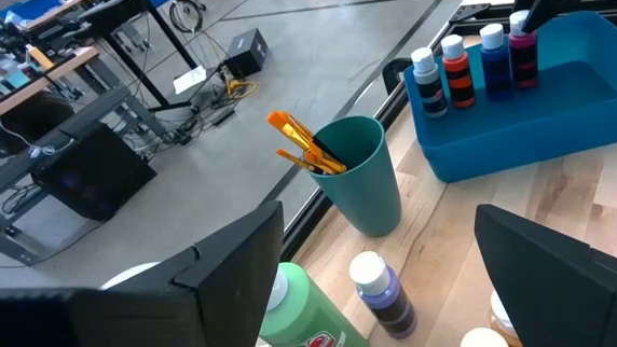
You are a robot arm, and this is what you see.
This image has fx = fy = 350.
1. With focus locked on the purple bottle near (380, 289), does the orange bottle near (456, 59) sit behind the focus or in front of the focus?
behind the focus
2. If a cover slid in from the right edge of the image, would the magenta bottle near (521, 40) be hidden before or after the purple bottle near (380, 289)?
before
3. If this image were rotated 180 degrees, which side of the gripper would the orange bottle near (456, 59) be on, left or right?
left
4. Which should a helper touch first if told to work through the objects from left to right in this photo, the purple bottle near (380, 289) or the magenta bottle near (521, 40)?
the purple bottle
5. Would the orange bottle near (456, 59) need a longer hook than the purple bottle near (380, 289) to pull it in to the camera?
yes
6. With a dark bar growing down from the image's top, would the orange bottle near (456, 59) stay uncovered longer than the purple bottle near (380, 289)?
no
